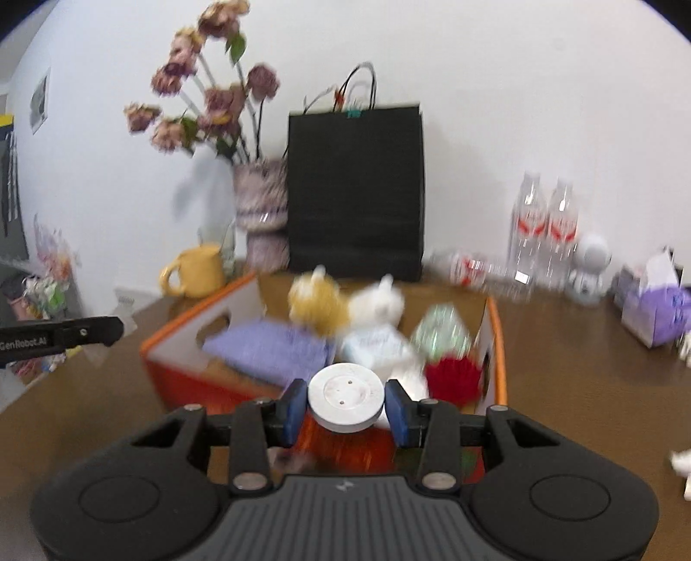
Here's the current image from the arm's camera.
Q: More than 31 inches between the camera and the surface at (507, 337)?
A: no
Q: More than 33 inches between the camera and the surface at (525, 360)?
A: no
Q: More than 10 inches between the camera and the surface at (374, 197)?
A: yes
